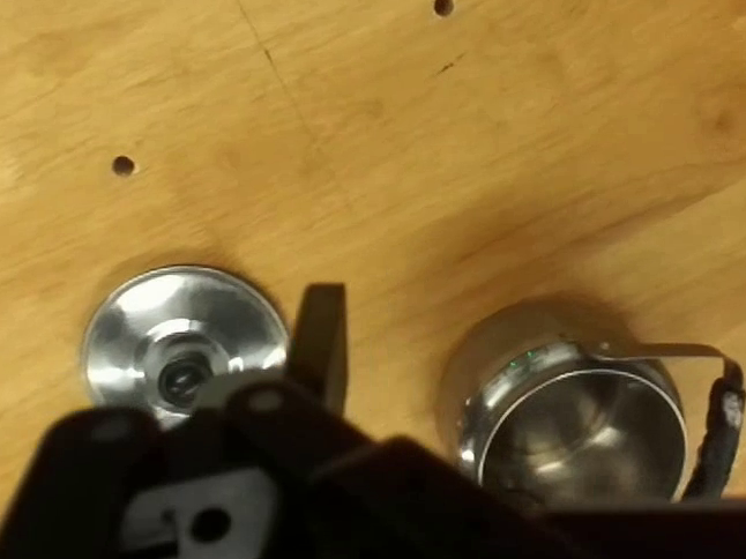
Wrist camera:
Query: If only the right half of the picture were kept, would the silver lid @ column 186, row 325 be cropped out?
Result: yes
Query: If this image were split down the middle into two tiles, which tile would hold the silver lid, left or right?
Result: left
